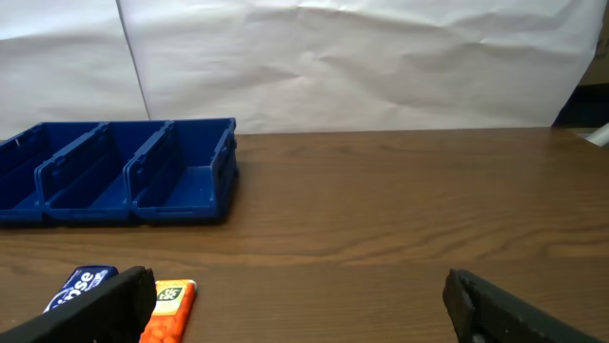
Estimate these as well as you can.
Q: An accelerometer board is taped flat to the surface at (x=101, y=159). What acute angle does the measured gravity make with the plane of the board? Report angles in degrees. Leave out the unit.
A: 1
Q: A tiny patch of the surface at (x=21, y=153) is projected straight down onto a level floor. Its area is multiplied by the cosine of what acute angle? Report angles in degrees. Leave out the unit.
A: 86
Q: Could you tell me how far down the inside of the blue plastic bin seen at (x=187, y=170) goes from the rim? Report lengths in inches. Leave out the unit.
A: 3
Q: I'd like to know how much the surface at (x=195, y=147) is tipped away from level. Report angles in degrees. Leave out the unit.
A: 87
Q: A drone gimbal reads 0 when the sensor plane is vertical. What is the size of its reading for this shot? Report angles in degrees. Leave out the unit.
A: 30
